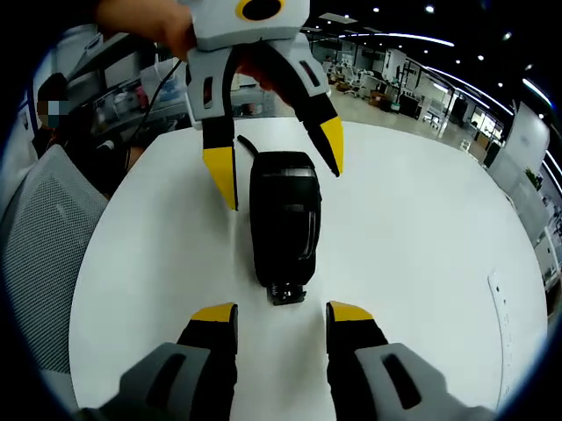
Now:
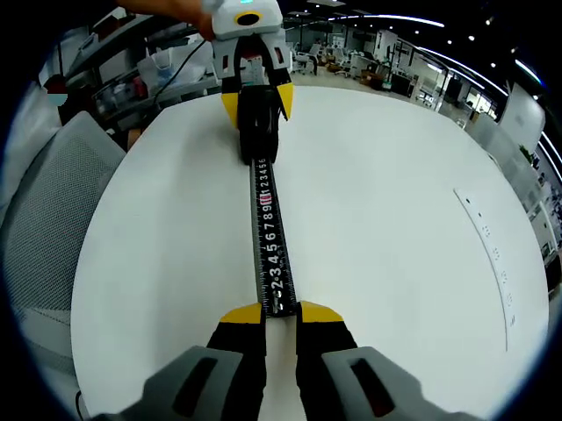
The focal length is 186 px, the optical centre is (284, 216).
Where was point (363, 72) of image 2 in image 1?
[373, 92]
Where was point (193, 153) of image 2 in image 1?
[185, 237]
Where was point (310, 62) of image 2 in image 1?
hidden
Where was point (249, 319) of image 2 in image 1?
on the gripper
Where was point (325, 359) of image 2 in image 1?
on the gripper
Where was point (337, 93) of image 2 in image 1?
[365, 132]
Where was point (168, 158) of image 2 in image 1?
[152, 235]
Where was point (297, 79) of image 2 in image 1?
hidden
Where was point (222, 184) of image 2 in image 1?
hidden
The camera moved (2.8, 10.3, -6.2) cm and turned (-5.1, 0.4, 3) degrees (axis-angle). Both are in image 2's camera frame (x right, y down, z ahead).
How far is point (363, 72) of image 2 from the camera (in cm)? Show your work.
In image 1: (373, 92)
Lens distortion: too large to triangulate
Depth ~ 310.1 cm
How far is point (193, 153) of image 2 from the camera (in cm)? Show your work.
In image 1: (185, 237)
Lens distortion: too large to triangulate
Depth ~ 23.6 cm
